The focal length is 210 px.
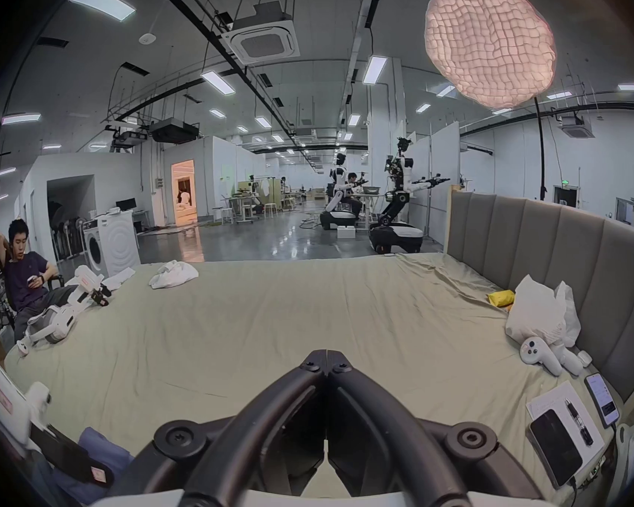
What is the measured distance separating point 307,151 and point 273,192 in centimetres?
183.1

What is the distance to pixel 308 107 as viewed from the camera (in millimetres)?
6436

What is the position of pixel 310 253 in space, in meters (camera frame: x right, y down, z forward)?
(-0.092, -0.003, 2.896)

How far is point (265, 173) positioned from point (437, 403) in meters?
7.564

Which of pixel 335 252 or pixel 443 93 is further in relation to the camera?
pixel 443 93

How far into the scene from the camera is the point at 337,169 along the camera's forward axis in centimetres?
385.0

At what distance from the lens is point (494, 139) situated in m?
5.120

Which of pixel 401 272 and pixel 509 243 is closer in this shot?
pixel 509 243

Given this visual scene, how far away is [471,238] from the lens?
2.541 feet

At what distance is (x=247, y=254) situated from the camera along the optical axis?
305.7 cm

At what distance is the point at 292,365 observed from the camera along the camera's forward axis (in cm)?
38.7

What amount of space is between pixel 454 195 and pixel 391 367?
0.930 meters

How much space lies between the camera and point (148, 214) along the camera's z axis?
5520 mm

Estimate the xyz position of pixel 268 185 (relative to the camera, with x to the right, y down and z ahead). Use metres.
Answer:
(-1.595, -2.208, 6.605)

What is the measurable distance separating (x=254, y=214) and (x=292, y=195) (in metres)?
1.352

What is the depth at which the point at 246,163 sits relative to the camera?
6771 millimetres

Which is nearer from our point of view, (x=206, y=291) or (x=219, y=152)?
(x=206, y=291)

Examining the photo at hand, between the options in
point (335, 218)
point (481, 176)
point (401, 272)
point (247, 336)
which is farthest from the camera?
point (481, 176)

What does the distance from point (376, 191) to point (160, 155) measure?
7167 mm

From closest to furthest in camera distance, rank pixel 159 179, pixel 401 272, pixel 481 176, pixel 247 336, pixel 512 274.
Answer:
pixel 247 336 → pixel 512 274 → pixel 401 272 → pixel 159 179 → pixel 481 176

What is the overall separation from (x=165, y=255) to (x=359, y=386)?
13.856 ft

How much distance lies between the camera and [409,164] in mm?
2175

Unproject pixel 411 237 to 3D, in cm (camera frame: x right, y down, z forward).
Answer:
(117.0, -20.2, 243.4)
